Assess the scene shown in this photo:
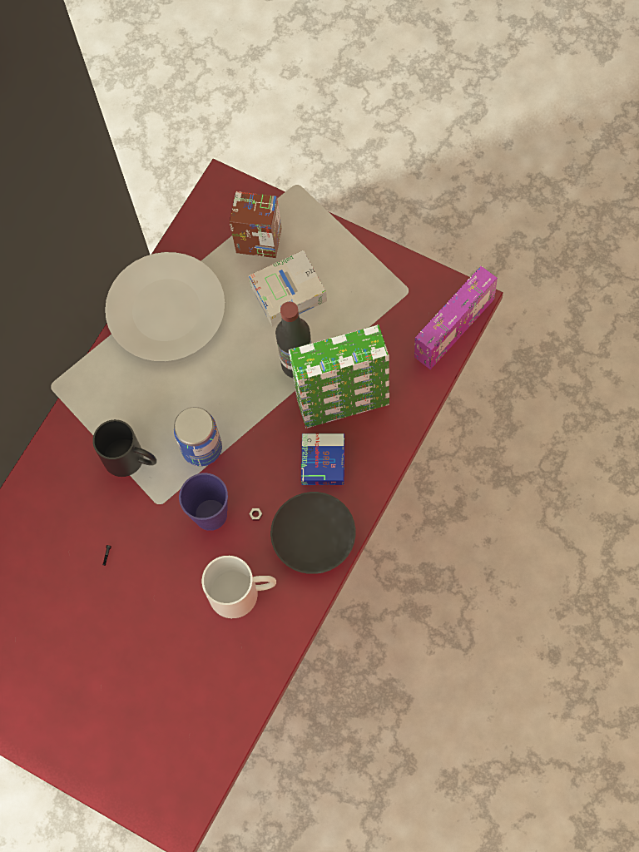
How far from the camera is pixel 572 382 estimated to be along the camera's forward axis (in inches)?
133.20

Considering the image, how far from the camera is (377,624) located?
320.5cm

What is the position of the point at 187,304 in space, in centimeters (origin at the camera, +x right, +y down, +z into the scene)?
(-24.4, -22.5, 268.5)

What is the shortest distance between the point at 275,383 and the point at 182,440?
0.239 metres

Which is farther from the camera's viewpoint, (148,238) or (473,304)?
(148,238)

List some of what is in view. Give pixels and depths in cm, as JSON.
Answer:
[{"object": "cup", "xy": [205, 500], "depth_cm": 254.8}, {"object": "bowl", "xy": [313, 532], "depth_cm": 252.0}]

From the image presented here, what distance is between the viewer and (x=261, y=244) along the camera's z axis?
8.756 ft

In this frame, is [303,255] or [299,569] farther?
[303,255]

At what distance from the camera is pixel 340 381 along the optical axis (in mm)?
2436

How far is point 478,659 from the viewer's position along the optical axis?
3.167m

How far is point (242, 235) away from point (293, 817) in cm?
125.0

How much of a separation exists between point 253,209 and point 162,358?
31.5 centimetres

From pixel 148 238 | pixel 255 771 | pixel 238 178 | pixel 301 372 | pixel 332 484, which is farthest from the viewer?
pixel 148 238

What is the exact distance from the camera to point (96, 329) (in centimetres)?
338.4

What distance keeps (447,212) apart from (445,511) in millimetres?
764

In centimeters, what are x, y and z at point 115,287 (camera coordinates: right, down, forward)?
(-37.8, -25.6, 268.8)

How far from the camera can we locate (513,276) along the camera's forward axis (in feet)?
11.435

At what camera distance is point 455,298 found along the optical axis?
2570 mm
